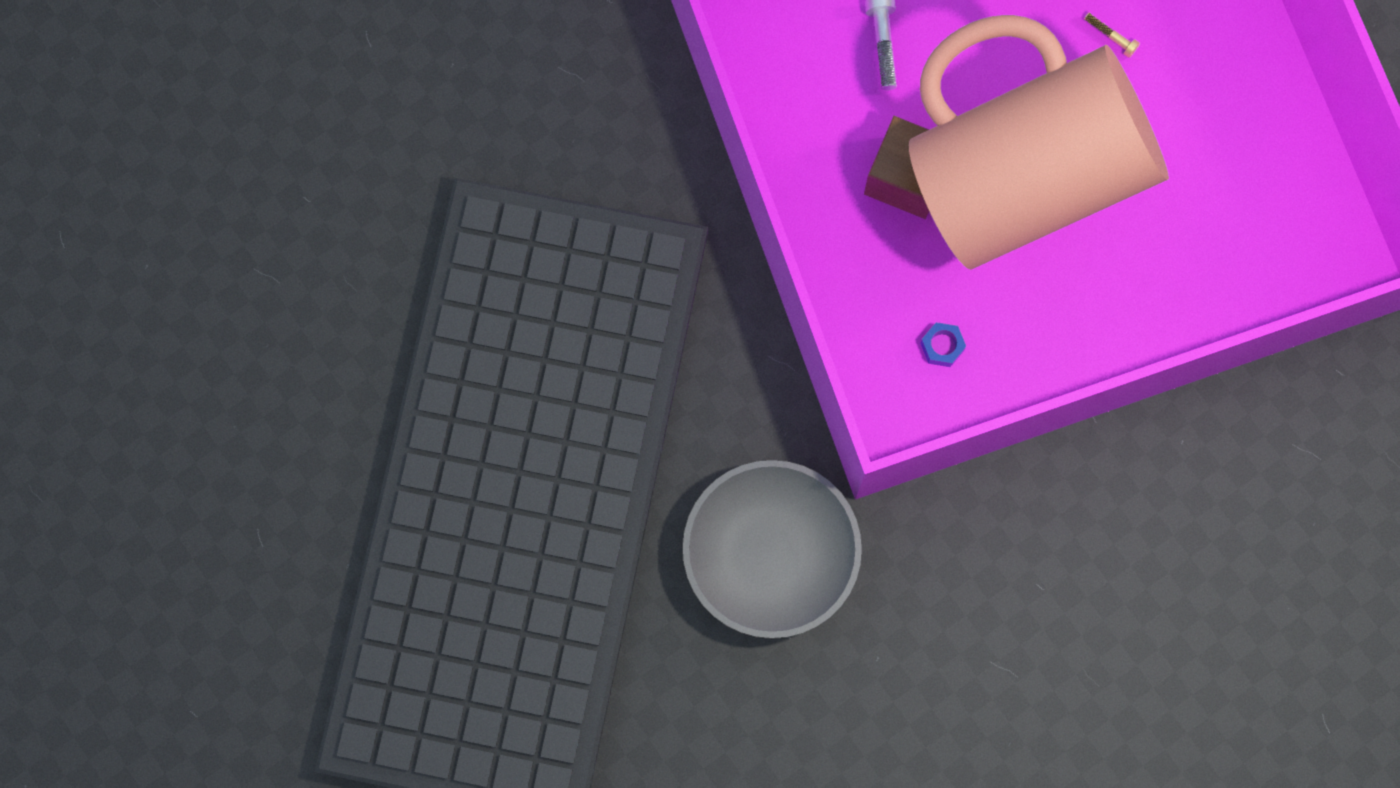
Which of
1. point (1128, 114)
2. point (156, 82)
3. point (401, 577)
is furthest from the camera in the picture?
point (156, 82)

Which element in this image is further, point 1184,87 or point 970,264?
point 1184,87

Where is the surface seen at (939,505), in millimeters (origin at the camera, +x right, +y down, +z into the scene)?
(118, 55, 1090)

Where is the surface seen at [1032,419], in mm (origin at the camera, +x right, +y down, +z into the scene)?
(155, 12, 1034)

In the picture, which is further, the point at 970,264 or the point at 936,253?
the point at 936,253

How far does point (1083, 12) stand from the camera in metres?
1.138

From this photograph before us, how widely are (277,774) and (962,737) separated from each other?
0.330 metres

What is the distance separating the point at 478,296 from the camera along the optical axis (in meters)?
1.099

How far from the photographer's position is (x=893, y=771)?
106.4 cm

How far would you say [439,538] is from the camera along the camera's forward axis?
1075mm

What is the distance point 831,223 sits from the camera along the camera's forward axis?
1.116 m

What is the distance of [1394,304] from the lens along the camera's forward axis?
108.2 cm

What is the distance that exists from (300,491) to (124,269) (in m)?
0.147

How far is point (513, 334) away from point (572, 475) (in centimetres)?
7.7

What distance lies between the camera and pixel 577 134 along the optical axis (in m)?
1.130

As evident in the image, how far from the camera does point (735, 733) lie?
3.504ft

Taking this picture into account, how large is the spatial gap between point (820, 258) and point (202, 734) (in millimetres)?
383
